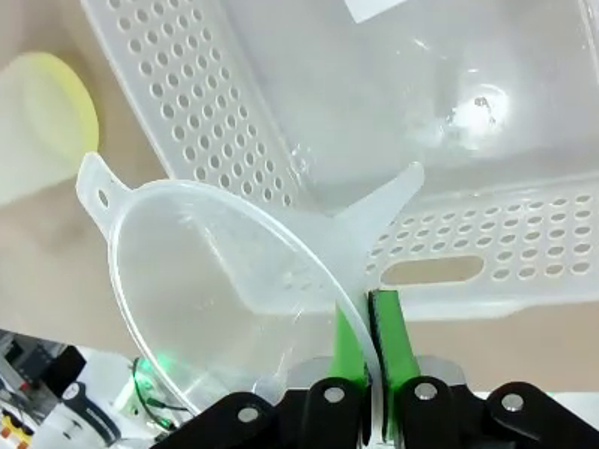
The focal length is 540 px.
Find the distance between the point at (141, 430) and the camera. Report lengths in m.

0.917 m.

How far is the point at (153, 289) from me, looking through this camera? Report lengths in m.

0.178 m.

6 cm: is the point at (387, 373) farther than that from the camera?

Yes.

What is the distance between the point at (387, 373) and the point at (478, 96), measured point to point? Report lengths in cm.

17.9 cm.

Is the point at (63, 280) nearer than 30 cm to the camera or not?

No.

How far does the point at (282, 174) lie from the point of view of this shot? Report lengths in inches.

12.8 in.

